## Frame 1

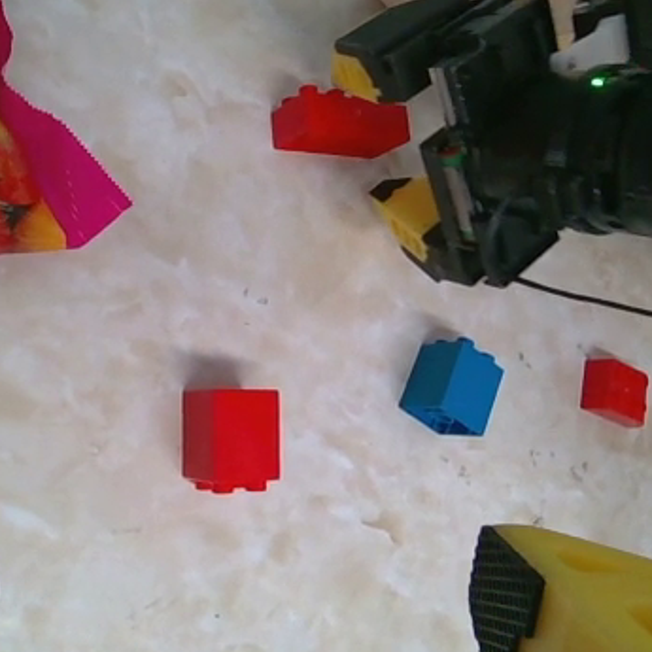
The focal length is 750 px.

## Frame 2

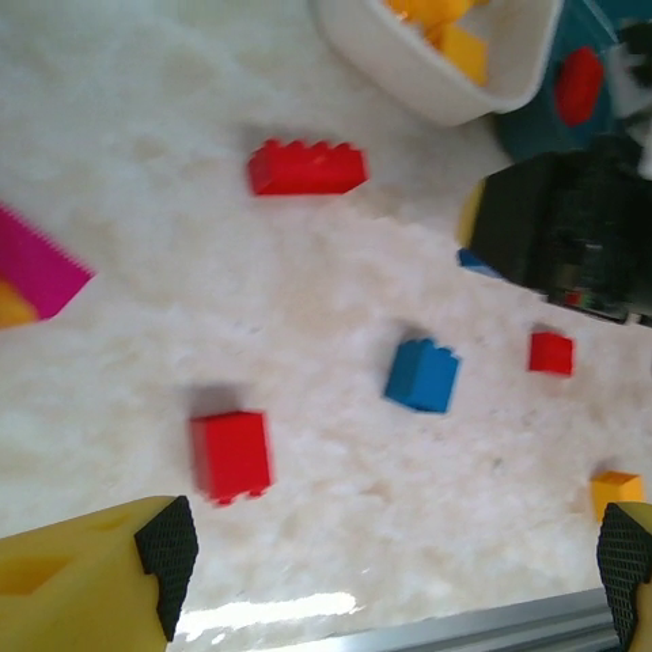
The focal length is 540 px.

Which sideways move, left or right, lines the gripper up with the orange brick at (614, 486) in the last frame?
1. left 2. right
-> 2
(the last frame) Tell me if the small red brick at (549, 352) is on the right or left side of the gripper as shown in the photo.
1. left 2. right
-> 2
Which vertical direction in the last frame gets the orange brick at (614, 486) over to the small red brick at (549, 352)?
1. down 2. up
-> 2
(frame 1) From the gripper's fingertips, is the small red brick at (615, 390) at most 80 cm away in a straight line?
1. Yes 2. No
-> 1
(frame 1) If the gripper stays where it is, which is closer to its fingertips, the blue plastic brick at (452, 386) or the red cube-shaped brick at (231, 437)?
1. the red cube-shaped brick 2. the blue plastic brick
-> 1
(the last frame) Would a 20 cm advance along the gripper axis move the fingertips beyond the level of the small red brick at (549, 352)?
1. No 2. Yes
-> 1
